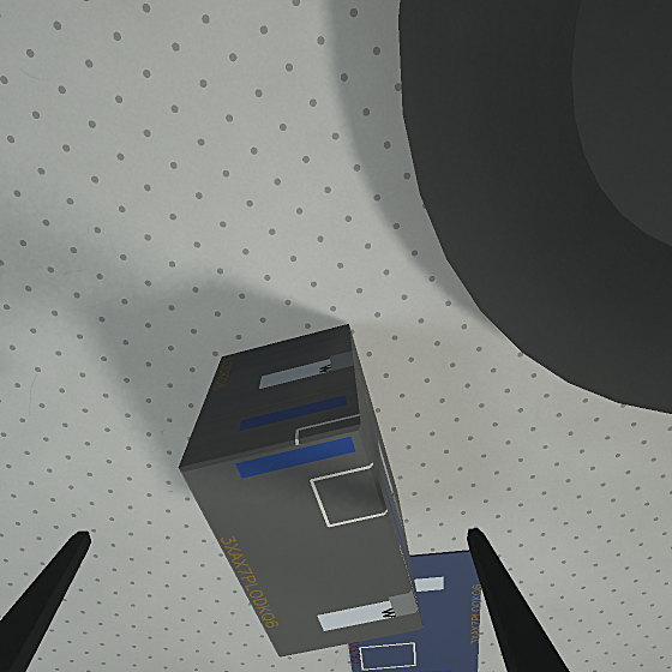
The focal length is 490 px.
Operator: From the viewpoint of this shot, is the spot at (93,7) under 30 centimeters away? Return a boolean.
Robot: true
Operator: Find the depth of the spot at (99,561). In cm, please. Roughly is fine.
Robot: The distance between the lens and the spot at (99,561) is 18 centimeters.
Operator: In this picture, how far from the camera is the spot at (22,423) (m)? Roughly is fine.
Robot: The spot at (22,423) sits 0.15 meters from the camera.
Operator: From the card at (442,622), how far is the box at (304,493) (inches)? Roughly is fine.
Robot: Going straight from the card at (442,622) to the box at (304,493) covers 5 inches.
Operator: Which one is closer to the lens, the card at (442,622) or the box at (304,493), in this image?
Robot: When the card at (442,622) and the box at (304,493) are compared by distance to the camera, the closer is the box.
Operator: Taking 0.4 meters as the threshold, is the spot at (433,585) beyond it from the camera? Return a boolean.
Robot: false
